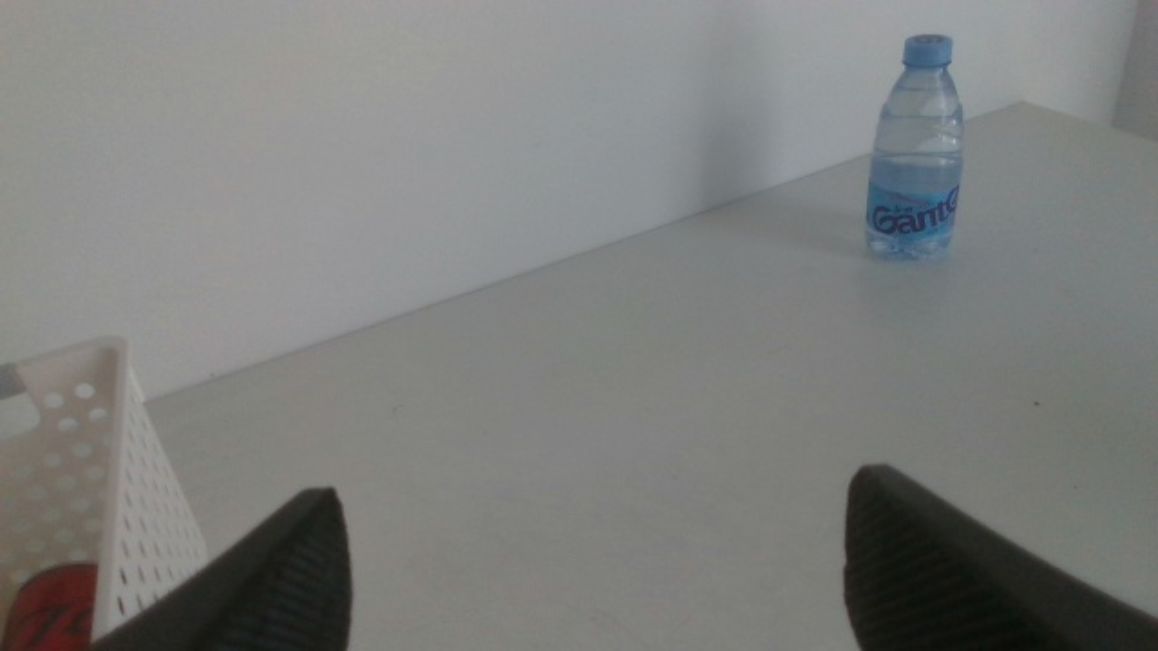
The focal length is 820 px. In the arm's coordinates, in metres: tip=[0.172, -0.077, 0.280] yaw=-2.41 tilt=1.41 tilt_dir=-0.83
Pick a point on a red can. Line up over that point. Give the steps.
Red can: pixel (49, 615)
Going straight down, the gripper lands: below the picture
Offset right in the picture ~ -0.273 m
Offset up in the picture ~ 0.173 m
Picture right, in the arm's axes = (cos(yaw), sin(yaw)) = (cos(-2.41), sin(-2.41)) = (-0.744, -0.668)
Picture up, in the arm's axes = (-sin(yaw), cos(yaw)) = (0.668, -0.744)
Move = offset right * picture right + offset up * picture up = -0.273 * (-0.744, -0.668) + 0.173 * (0.668, -0.744) = (0.319, 0.054) m
Target = tip + move = (0.172, -0.077) + (0.319, 0.054) = (0.491, -0.023) m
Distance to move = sqrt(0.319**2 + 0.054**2) = 0.324 m
Lined up before the move (within 0.02 m)? 0.324 >= 0.02, so no
